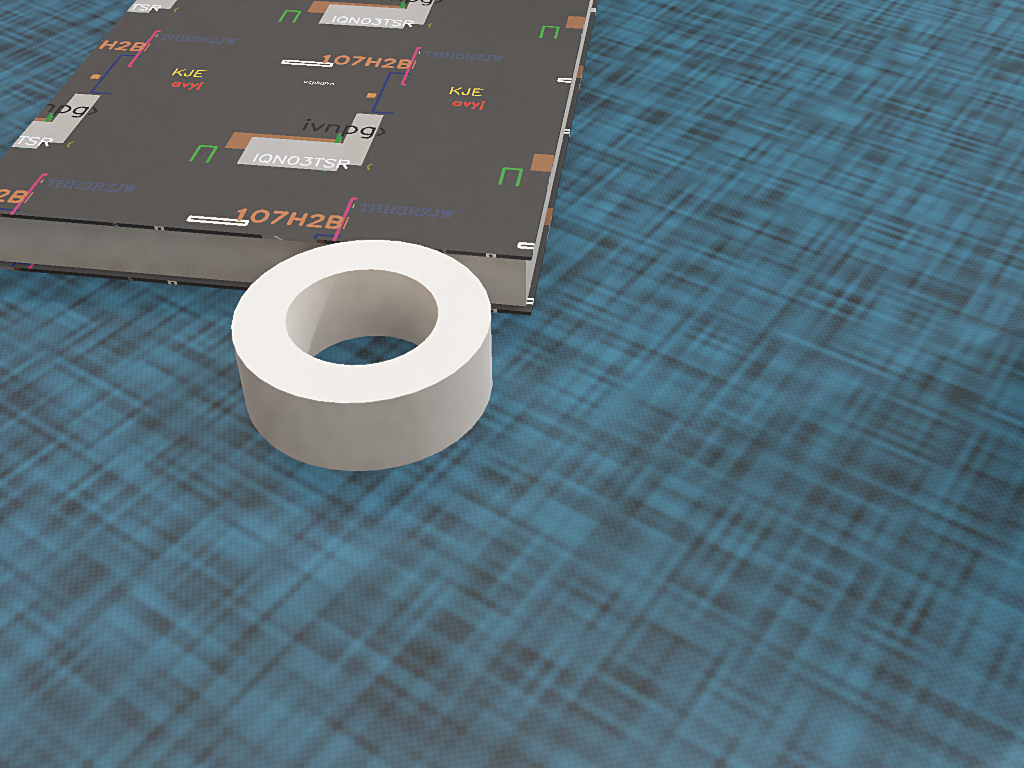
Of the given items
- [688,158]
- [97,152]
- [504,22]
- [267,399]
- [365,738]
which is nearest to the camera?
[365,738]

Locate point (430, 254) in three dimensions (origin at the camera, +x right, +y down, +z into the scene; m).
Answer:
(-0.018, -0.029, 0.271)

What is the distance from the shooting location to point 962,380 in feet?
0.877

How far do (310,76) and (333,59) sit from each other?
0.037ft

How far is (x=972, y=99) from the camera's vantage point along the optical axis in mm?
359

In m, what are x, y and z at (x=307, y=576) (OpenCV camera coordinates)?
(-0.038, 0.036, 0.228)

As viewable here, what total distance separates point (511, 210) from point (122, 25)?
151mm

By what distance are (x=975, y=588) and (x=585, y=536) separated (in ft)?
0.238

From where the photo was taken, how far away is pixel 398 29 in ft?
1.172

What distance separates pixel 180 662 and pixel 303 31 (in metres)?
0.209

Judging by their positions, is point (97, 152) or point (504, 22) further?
point (504, 22)

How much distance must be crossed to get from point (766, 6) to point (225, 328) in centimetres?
22.5

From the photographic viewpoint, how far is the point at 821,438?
0.833 feet

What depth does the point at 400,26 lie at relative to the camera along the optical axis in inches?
14.12

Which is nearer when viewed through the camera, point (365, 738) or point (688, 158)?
point (365, 738)

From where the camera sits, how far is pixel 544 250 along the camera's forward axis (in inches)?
11.91

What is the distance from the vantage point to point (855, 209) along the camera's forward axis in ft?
1.039

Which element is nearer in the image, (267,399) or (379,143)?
(267,399)

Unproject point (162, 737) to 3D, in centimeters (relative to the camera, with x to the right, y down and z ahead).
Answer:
(-5.8, 5.9, 20.3)

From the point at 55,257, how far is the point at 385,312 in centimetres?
8.7

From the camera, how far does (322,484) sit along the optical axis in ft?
0.804

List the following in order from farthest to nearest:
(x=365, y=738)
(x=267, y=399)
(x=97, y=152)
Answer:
1. (x=97, y=152)
2. (x=267, y=399)
3. (x=365, y=738)

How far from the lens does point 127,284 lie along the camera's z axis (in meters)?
0.294
